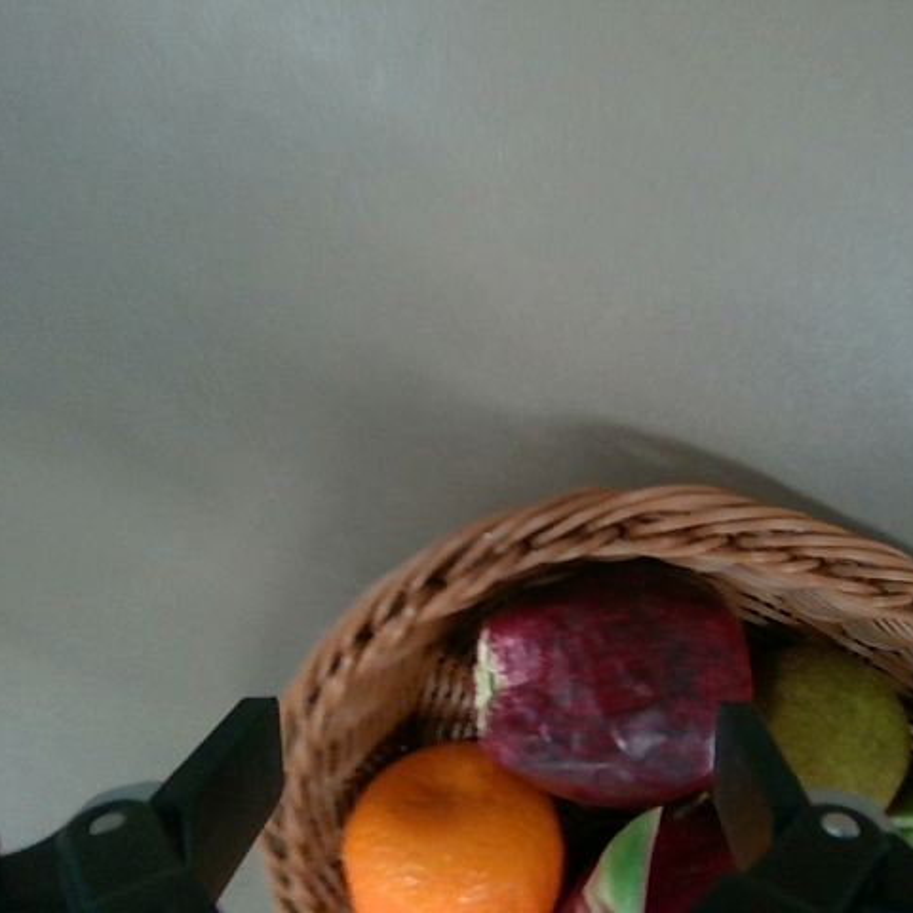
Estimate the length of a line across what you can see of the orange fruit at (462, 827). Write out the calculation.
Real size: about 6.7 cm
Opposite edges: (347, 827), (558, 827)
Size in pixels = 558 - 347 = 211 px
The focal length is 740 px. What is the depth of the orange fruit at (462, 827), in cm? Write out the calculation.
Depth = focal length * real size / size in pixels = 740 * 6.7 / 211 = 23.5 cm
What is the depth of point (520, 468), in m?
0.260
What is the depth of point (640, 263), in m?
0.239
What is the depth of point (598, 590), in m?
0.206
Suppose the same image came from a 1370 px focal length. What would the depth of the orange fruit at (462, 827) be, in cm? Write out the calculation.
Depth = focal length * real size / size in pixels = 1370 * 6.7 / 211 = 43.5 cm
